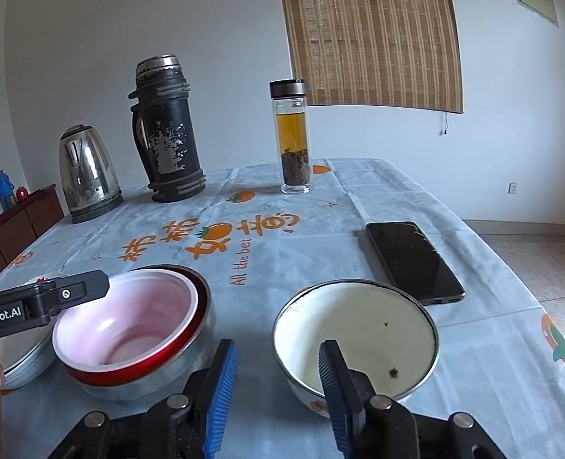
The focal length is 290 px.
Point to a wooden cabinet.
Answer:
[14, 228]

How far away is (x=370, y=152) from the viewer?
1831 millimetres

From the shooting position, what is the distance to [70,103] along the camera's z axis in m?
1.653

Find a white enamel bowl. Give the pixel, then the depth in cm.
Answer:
(356, 331), 21.1 cm

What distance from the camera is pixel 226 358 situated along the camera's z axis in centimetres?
9.8

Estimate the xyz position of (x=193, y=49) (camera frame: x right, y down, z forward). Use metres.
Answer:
(-0.566, -1.224, 1.542)

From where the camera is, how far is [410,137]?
1.758 m

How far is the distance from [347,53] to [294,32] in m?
0.362

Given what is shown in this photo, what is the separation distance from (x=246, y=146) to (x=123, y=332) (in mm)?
1767

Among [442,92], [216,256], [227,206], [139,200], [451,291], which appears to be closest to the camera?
[451,291]

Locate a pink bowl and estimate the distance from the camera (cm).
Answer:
(125, 321), 21.6 cm

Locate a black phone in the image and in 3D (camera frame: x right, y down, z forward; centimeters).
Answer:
[412, 260], at (14.9, 3.1, 30.1)

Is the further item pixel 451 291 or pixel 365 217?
pixel 365 217

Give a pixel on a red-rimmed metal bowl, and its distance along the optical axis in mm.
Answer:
(180, 363), 145 mm

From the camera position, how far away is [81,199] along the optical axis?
1.959 feet

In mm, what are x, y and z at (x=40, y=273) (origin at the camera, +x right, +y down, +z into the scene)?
(-457, 60, 388)

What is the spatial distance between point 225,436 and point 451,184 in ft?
7.205

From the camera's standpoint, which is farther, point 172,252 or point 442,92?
point 442,92

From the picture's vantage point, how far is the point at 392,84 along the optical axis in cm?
162.3

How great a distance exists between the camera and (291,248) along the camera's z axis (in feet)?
1.181

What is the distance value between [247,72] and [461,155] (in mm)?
1588

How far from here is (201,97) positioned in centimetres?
169.9
